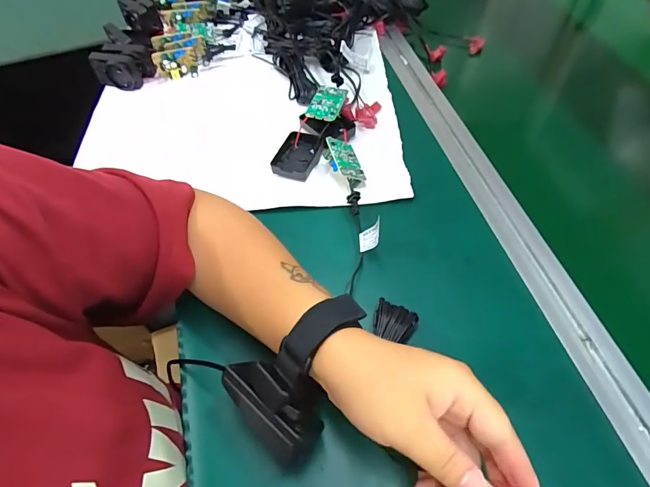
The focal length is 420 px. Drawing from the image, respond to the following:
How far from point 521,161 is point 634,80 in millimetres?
291

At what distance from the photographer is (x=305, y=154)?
450 millimetres

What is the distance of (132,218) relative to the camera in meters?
0.276

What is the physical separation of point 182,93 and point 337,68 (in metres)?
0.216

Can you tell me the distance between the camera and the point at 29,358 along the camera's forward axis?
0.702 ft

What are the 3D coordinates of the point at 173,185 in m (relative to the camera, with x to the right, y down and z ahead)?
(-0.118, -0.046, 0.326)

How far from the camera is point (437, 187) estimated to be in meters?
0.422

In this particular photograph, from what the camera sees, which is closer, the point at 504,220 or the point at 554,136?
the point at 504,220

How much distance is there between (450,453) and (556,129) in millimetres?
975

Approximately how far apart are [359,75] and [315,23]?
0.378 feet

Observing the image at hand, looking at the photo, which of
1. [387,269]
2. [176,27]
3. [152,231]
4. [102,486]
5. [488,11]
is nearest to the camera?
[102,486]

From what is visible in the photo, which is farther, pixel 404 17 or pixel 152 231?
pixel 404 17

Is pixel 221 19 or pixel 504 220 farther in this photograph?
pixel 221 19

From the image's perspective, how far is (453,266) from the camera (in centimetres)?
38.3

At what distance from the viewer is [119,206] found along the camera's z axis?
0.890 feet

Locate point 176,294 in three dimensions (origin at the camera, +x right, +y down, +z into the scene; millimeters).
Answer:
(-121, 41, 337)

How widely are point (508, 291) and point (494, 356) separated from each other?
0.197ft

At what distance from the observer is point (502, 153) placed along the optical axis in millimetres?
1080

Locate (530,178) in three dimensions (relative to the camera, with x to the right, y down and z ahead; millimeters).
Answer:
(529, -168, 1076)

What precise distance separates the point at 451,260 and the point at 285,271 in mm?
175

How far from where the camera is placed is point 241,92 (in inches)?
22.74

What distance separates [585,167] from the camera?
3.262ft

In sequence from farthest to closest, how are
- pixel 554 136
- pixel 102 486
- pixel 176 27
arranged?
pixel 554 136 → pixel 176 27 → pixel 102 486
